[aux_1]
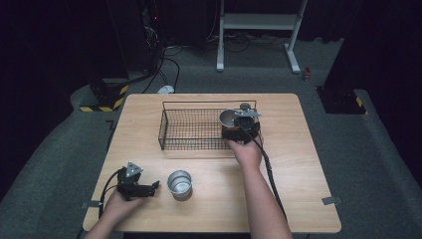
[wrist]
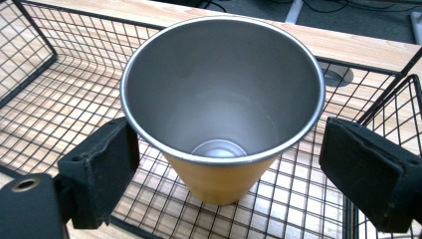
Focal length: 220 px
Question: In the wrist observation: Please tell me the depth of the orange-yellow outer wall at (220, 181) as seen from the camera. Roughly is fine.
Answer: Maybe 0.09 m.

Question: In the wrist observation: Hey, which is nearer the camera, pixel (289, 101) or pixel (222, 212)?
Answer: The nearer one is pixel (289, 101).

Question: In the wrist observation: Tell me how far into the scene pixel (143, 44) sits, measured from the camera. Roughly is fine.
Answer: Around 0.09 m.

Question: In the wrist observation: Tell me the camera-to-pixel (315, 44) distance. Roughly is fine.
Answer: It's about 0.28 m away.

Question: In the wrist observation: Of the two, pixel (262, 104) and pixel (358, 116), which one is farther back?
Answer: Pixel (358, 116) sits farther back.

